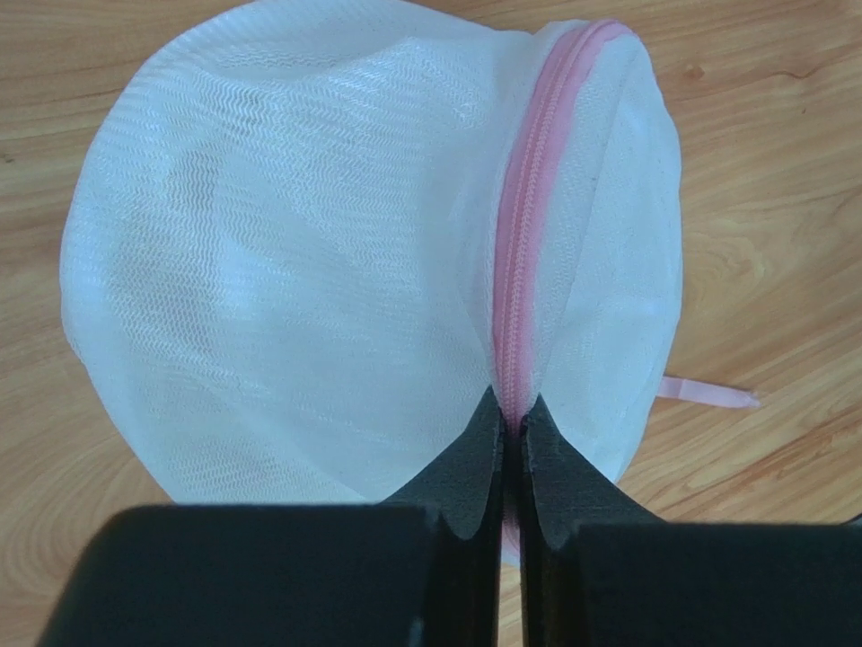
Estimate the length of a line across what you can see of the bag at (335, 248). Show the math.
Real size: about 21.0 cm
Opposite edges: (60, 273), (679, 219)
Apparent size = sqrt((679 - 60)^2 + (273 - 219)^2) = 621 px
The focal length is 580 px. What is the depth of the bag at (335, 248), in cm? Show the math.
Depth = focal length * real size / apparent size = 580 * 21.0 / 621 = 19.6 cm
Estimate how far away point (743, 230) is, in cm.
27.0
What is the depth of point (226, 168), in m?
0.17
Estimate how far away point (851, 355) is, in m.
0.31
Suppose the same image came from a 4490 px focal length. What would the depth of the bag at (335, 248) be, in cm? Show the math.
Depth = focal length * real size / apparent size = 4490 * 21.0 / 621 = 151.8 cm
